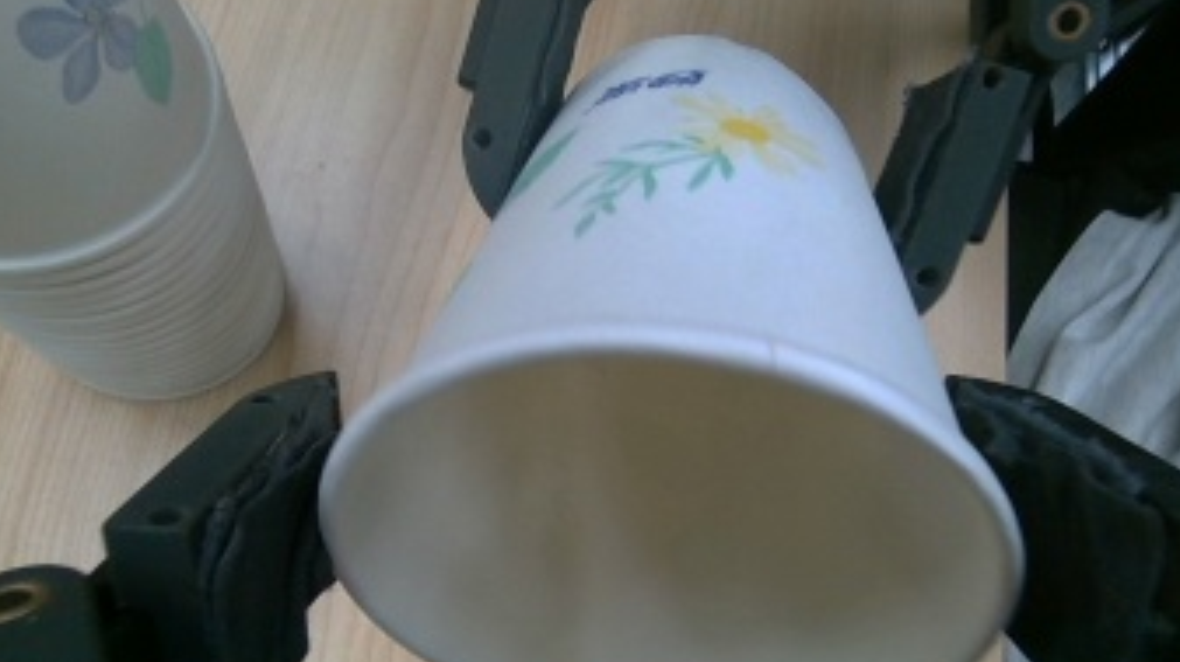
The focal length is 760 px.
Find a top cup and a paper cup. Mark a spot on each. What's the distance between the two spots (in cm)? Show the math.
Top cup: at (15, 96), depth: about 10.6 cm
Paper cup: at (604, 579), depth: about 10.0 cm
Gap in the image plane: about 10.6 cm
Depth gap = 10.6 - 10.0 = 0.6 cm
Distance = sqrt(gap in the image plane^2 + depth gap^2) = sqrt(10.6^2 + 0.6^2) = 10.6 cm
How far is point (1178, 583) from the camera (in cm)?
6.4
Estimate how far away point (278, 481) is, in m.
0.08
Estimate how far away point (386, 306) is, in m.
0.24
